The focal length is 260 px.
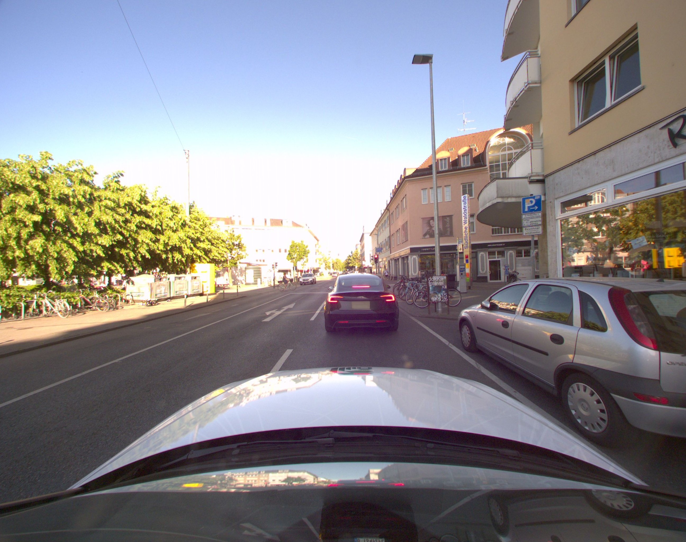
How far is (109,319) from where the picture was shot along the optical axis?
9936 millimetres

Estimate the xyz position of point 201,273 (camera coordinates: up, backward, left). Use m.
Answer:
(-0.33, -19.61, 11.21)

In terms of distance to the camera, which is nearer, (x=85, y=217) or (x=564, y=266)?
(x=564, y=266)

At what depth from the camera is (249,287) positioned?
3136 cm

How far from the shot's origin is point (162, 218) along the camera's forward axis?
1607cm

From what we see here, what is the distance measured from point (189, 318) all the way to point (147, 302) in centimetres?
622

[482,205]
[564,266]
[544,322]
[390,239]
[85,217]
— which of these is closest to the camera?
[544,322]

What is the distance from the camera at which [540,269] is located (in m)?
10.8

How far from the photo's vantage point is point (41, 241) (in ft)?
31.7

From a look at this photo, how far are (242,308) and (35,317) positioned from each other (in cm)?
751

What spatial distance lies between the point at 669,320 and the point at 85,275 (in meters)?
18.0

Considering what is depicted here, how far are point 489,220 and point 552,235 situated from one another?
4095 millimetres

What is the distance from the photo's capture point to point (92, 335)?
7.73 meters

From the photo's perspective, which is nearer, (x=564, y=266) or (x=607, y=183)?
(x=607, y=183)

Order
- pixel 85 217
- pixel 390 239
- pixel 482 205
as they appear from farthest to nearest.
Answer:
pixel 390 239, pixel 85 217, pixel 482 205

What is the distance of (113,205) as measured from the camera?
12.6 metres

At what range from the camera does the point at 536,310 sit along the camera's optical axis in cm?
312

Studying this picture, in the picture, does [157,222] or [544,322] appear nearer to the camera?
[544,322]

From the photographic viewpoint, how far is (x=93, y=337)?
23.8ft

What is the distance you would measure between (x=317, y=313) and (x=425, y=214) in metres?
20.9

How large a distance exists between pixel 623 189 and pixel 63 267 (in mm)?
21139

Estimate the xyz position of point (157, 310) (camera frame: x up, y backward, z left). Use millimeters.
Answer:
(-1914, -12096, 8976)

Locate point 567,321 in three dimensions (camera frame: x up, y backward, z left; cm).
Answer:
(-52, -255, -219)
